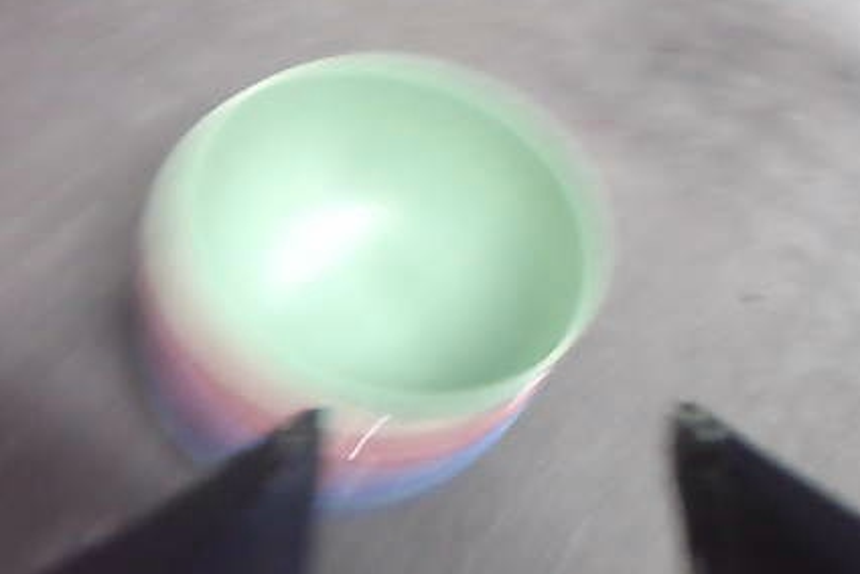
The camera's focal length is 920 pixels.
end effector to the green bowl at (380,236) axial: 0.197 meters
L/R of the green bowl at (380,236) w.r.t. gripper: Left
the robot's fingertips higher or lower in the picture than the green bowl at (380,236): Lower
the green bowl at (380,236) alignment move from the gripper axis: 0.043 meters left, 0.039 meters down
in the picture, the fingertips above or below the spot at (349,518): Above
